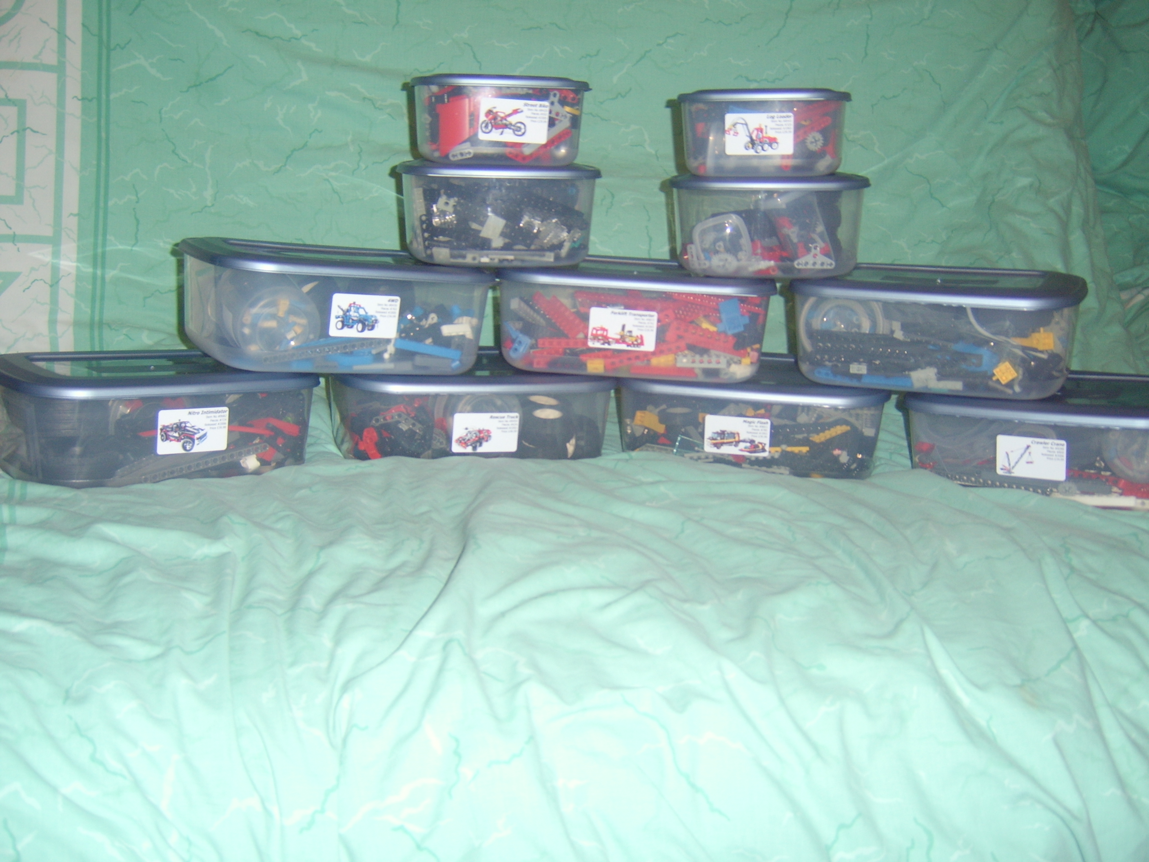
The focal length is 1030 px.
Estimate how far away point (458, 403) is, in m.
1.01
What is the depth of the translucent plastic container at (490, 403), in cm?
106.0
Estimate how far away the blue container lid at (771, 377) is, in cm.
108.6
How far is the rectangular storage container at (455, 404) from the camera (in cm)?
106.0
